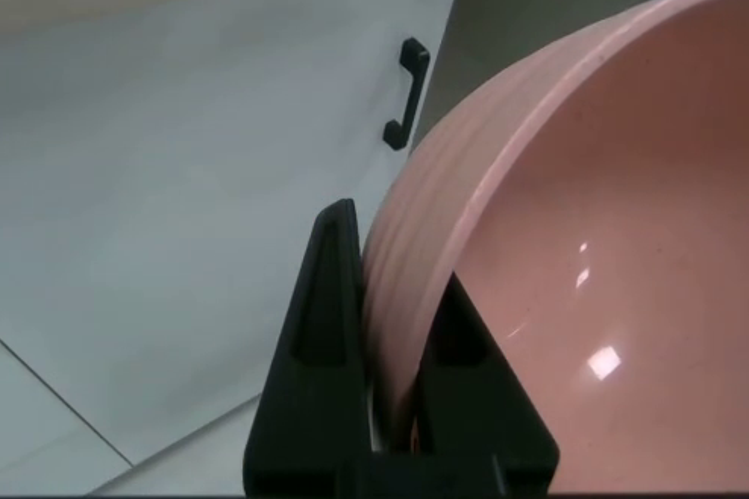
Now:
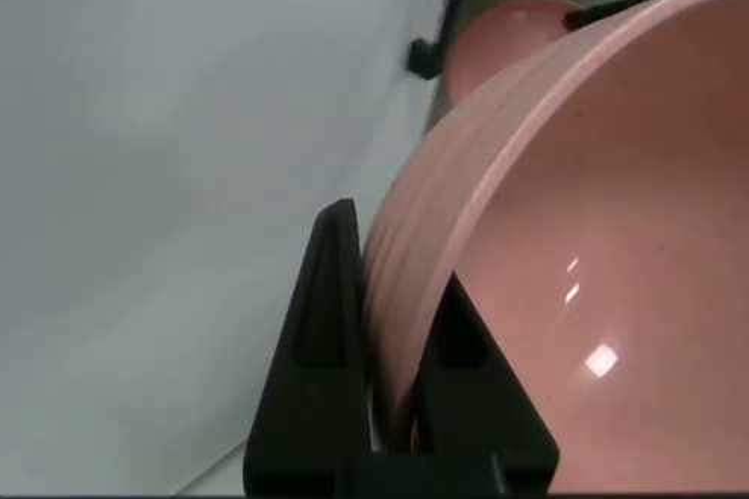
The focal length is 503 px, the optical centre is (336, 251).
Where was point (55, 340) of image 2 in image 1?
[120, 309]
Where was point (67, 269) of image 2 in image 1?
[135, 265]
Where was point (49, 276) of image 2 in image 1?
[124, 269]
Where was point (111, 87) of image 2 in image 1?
[177, 166]
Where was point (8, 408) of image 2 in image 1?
[84, 350]
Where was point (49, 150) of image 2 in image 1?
[138, 200]
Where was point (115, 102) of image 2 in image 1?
[178, 174]
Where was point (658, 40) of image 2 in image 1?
on the gripper
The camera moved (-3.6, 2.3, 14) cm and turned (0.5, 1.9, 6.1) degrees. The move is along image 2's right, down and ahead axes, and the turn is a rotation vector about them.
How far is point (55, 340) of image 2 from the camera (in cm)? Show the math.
In image 1: (120, 309)
Lens distortion: small
Corrected for the turn = (120, 309) rotated by (-0.5, -1.9, -6.1) degrees = (107, 338)
Shift in x = 107 - 55 = 52 px
Pixels from centre = 107 - 336 = -229 px
Depth = (focal length * move right - pixels from centre * move ahead) / shift = (503 * (-3.6) - (-229) * 14) / 52 = (-1810.8 - (-3206)) / 52 = 1395.2 / 52 = 26.8 cm
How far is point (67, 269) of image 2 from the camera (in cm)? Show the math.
In image 1: (135, 265)
Lens distortion: small
Corrected for the turn = (135, 265) rotated by (-0.5, -1.9, -6.1) degrees = (118, 292)
Shift in x = 118 - 67 = 51 px
Pixels from centre = 118 - 336 = -218 px
Depth = (focal length * move right - pixels from centre * move ahead) / shift = (503 * (-3.6) - (-218) * 14) / 51 = (-1810.8 - (-3052)) / 51 = 1241.2 / 51 = 24.3 cm
